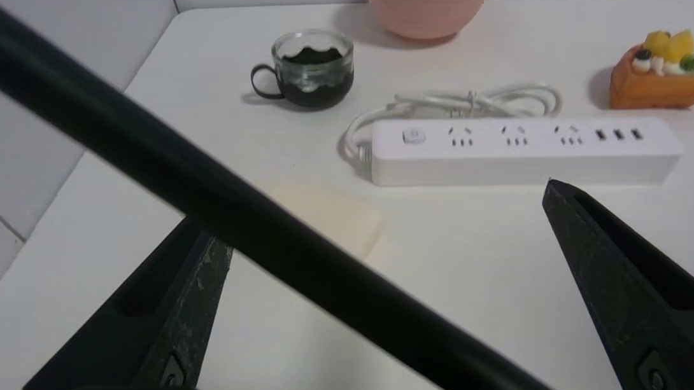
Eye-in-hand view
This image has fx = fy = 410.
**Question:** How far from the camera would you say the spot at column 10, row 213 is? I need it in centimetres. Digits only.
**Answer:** 30.4

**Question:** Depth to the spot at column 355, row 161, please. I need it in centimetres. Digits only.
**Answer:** 35.5

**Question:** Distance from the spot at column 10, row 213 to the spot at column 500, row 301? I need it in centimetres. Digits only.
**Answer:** 35.0

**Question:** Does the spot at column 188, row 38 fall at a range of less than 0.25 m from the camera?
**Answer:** No.

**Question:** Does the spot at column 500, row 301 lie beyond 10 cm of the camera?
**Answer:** Yes.

